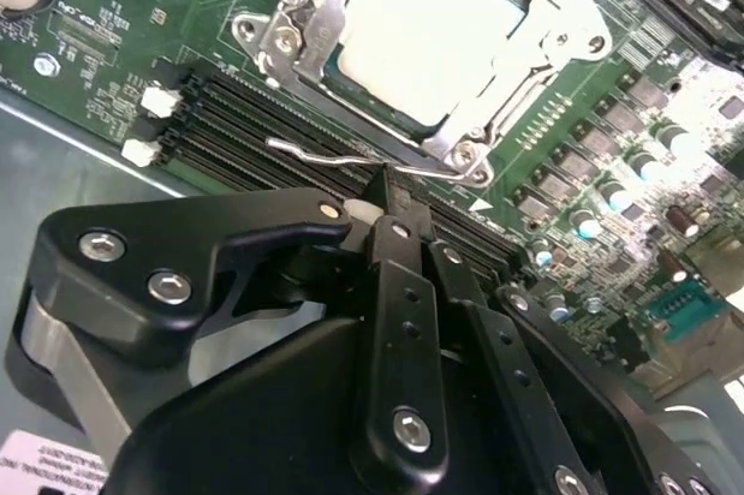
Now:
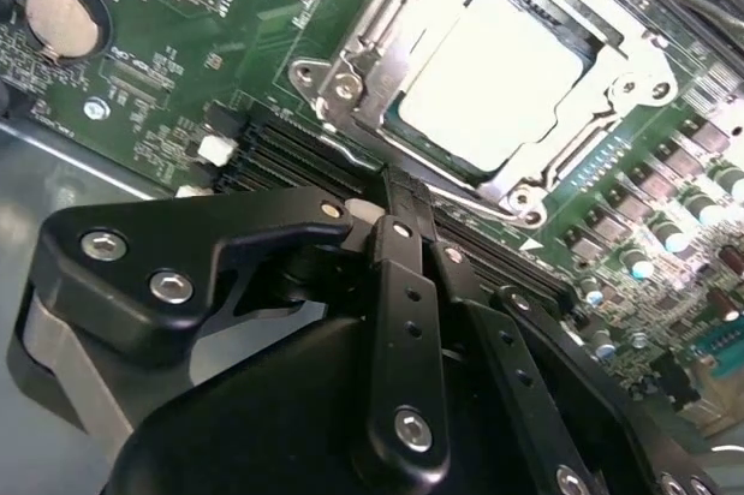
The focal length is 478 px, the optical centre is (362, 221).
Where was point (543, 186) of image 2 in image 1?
[487, 143]
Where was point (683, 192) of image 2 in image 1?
[626, 151]
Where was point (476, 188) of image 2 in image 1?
[420, 144]
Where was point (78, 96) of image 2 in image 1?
[28, 52]
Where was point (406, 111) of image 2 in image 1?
[346, 64]
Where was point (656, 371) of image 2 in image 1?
[611, 336]
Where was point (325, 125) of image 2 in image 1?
[268, 80]
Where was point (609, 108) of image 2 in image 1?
[547, 62]
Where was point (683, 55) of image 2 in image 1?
[616, 8]
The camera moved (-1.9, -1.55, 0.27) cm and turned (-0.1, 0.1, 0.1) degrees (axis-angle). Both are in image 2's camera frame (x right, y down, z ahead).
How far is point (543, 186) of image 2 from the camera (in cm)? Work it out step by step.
In image 1: (487, 143)
Lens distortion: small
Without the rotation = (487, 143) rotated by (0.1, -0.1, -0.1) degrees = (486, 142)
Parallax in x = 486 - 543 = -57 px
Pixels from centre = 486 - 362 = 124 px
Depth = (focal length · move right - pixels from centre · move ahead) / parallax = (478 · (-1.9) - 124 · 0.27) / (-57) = (-908.2 - 33.48) / (-57) = -941.68 / (-57) = 16.5 cm
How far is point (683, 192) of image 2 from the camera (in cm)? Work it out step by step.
In image 1: (626, 151)
Lens distortion: small
Without the rotation = (626, 151) rotated by (0.1, -0.1, -0.1) degrees = (625, 150)
Parallax in x = 625 - 683 = -58 px
Pixels from centre = 625 - 362 = 263 px
Depth = (focal length · move right - pixels from centre · move ahead) / parallax = (478 · (-1.9) - 263 · 0.27) / (-58) = (-908.2 - 71.01) / (-58) = -979.21 / (-58) = 16.9 cm
